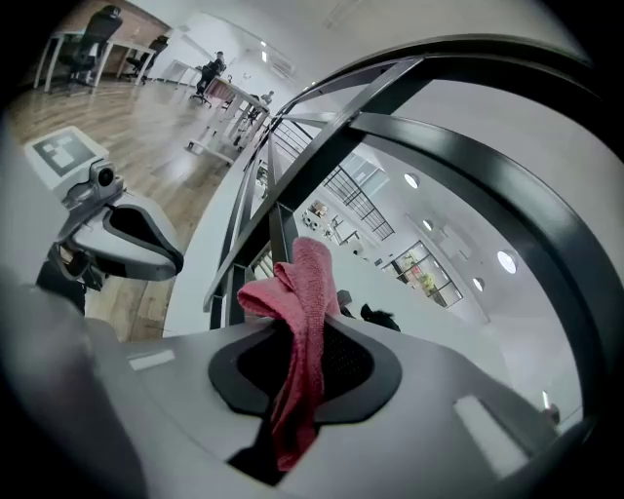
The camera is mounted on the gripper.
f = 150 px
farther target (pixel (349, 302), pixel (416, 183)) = Pixel (416, 183).
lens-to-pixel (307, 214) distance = 17 ft.
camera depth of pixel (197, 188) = 3 ft.
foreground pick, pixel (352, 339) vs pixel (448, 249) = Pixel (352, 339).
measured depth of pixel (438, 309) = 3 ft.
